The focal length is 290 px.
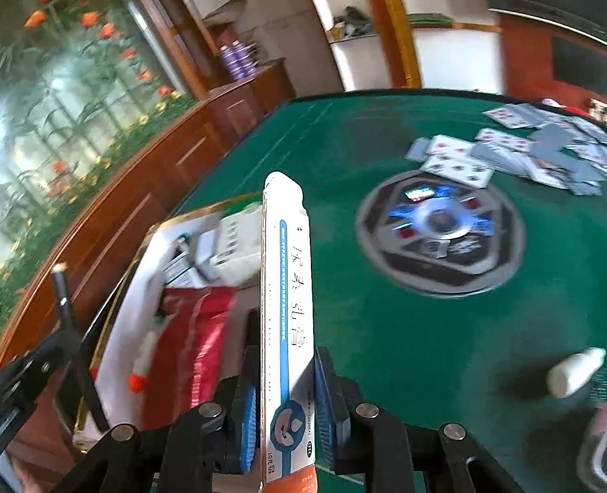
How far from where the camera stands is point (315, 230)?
331 millimetres

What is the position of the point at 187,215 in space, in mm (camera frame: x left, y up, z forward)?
(160, 45, 380)

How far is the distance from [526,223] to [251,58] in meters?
1.590

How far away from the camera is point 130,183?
0.957m

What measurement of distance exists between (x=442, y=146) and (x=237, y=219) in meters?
0.303

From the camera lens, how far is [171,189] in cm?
115.0

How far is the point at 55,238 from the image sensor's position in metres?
0.737

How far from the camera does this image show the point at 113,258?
3.023 feet

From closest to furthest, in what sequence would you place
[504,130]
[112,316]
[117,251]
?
[112,316] < [504,130] < [117,251]

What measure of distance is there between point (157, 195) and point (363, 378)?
1.143 m

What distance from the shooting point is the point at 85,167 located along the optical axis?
0.833 metres

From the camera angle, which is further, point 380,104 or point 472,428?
point 380,104

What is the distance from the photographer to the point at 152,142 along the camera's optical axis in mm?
1046

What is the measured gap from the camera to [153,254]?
37.8cm

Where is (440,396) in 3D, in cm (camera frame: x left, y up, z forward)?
(-10.3, -10.6, 17.3)

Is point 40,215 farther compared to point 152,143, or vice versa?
point 152,143

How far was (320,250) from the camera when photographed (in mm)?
307

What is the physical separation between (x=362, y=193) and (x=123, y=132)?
1101 millimetres

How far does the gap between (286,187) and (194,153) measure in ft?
4.227

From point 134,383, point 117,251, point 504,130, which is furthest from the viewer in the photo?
point 117,251

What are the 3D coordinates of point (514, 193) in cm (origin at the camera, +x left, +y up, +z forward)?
(-25.3, 7.1, 27.7)

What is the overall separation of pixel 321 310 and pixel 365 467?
7.79 inches

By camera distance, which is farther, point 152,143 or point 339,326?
point 152,143
